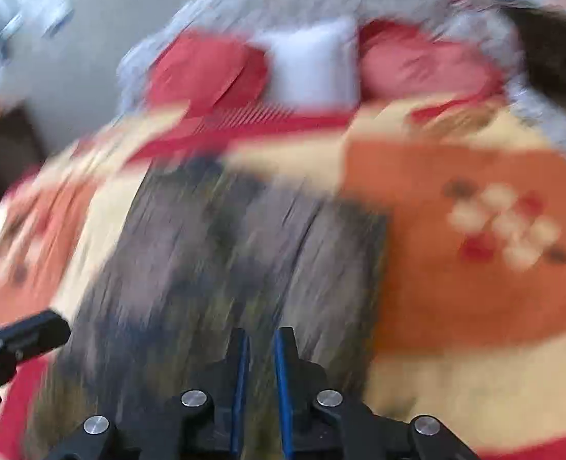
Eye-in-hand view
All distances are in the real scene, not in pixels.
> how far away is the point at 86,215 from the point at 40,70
About 152.3 centimeters
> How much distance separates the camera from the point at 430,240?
About 24.0 centimeters
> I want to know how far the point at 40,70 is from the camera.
About 114.1 centimeters
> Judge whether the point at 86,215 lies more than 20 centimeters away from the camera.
Yes
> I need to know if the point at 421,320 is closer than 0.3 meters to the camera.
Yes
